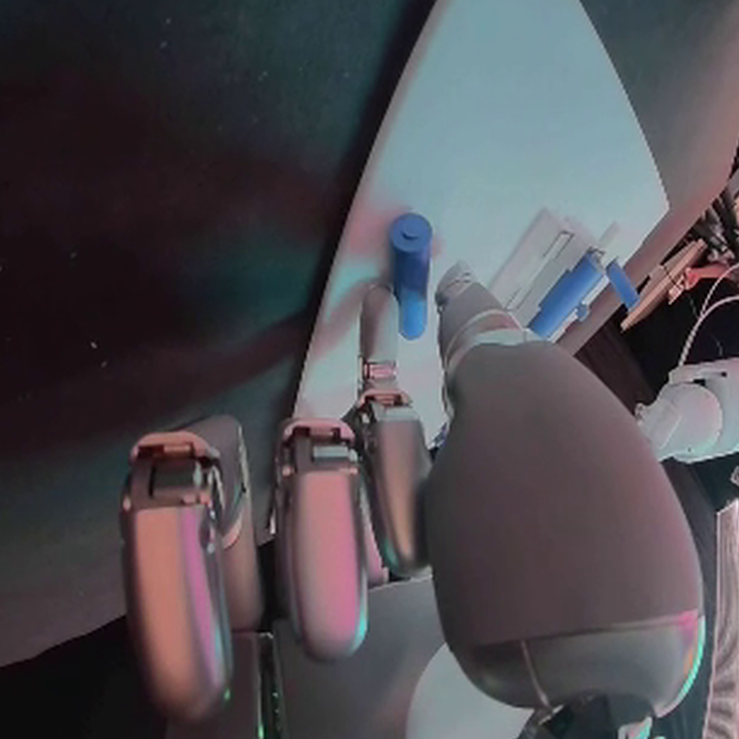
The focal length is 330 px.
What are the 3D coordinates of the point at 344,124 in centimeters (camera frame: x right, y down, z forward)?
(-0.9, -5.1, 7.8)

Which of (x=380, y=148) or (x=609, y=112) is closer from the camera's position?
(x=380, y=148)

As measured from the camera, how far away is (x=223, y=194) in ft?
0.250

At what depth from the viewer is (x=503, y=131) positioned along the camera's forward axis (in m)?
0.095

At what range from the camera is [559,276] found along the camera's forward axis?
0.173m

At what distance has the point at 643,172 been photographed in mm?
159

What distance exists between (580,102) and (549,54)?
34 mm

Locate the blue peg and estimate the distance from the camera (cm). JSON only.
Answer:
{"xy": [409, 271], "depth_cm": 11.0}

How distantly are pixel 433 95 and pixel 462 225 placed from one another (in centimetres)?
5.3

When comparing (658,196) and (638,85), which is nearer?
(638,85)

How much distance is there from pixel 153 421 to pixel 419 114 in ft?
0.415

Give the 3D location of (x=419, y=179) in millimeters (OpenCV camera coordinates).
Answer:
(14, -49, 97)

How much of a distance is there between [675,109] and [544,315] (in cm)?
15.3

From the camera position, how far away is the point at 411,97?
0.075 m

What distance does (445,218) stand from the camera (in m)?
0.116

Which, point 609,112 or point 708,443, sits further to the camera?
point 708,443

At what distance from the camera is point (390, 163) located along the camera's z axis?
88mm

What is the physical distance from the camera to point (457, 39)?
66 millimetres
